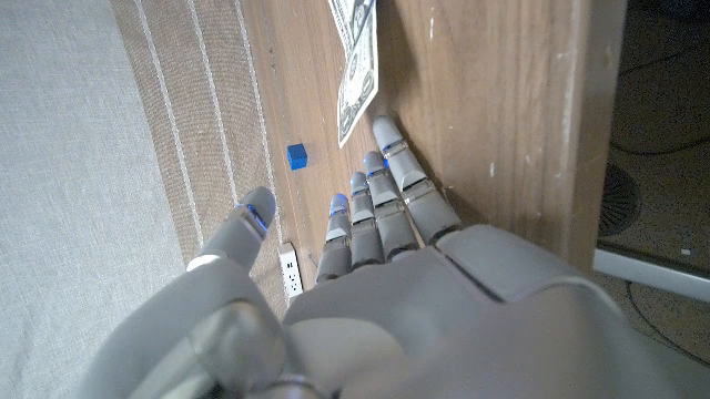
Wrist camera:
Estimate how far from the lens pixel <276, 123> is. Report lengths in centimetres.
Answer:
54.7 centimetres.
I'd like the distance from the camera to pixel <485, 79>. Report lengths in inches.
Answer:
4.1 inches.
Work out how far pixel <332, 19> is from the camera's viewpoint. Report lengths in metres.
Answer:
0.213 metres.
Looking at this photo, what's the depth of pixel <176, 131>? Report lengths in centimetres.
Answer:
63.1 centimetres.
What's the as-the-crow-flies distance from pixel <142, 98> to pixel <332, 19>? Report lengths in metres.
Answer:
0.620 metres.
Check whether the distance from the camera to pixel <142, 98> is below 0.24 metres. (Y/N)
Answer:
N.
